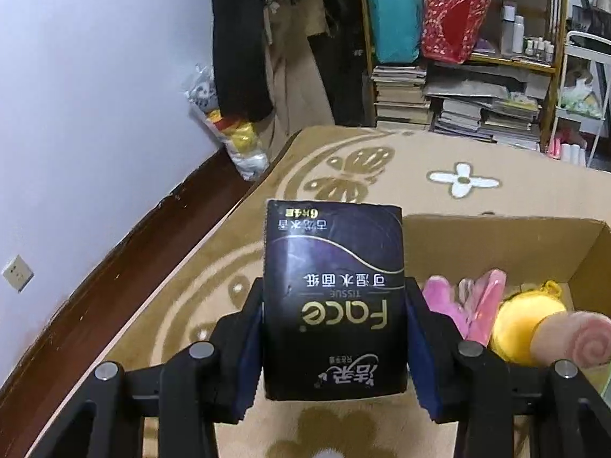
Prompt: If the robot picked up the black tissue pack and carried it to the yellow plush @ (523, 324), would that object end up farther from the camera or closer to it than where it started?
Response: farther

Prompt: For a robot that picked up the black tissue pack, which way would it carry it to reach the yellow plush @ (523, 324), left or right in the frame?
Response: right

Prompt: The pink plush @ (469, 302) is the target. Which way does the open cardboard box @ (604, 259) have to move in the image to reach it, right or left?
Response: left

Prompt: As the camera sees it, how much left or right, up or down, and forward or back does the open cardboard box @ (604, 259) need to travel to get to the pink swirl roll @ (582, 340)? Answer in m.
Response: left by 0.07; down by 0.05; back by 0.05

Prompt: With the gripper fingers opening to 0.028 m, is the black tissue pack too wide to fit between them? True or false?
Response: true

